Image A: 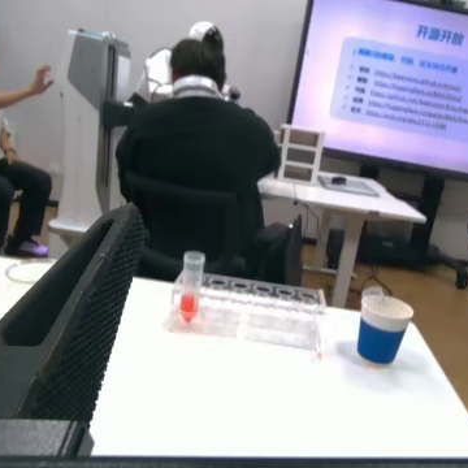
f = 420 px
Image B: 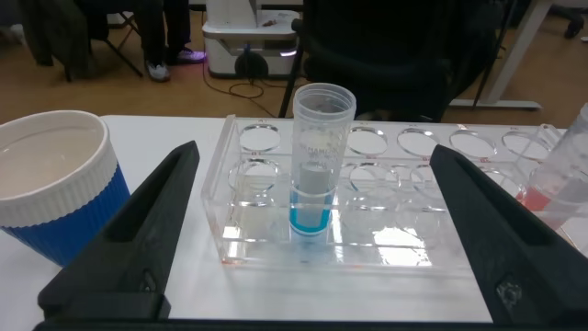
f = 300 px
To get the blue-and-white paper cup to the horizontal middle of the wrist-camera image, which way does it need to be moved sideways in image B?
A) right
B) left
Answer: A) right
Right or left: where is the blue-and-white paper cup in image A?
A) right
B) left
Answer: A) right
